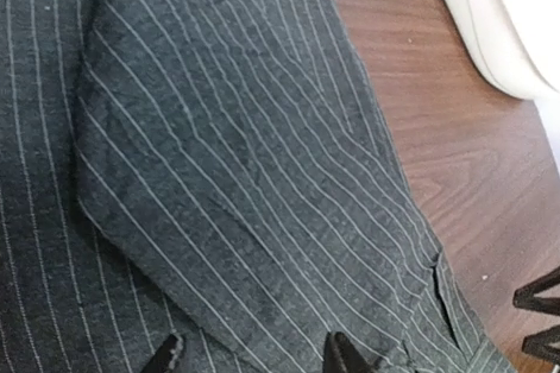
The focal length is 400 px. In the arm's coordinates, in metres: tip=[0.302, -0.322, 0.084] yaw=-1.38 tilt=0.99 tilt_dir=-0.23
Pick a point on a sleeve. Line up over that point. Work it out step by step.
Sleeve: at (244, 168)
Where the gripper would land: (167, 337)
Error right in the picture ≈ 0.029 m
Error up in the picture ≈ 0.077 m
Picture right, in the arm's axes = (cos(yaw), sin(yaw)) = (cos(-1.38), sin(-1.38)) = (0.190, -0.982)
Picture up, in the arm's axes = (-sin(yaw), cos(yaw)) = (0.982, 0.190)
Move = error right · picture right + error up · picture up = 0.029 · (0.190, -0.982) + 0.077 · (0.982, 0.190) = (0.081, -0.014) m
Goal = tip + move = (0.302, -0.322) + (0.081, -0.014) = (0.383, -0.336) m
Length of the move = √(0.081² + (-0.014)²) = 0.082 m
Lined up before moving (within 0.02 m)? 0.082 ≥ 0.02, so no
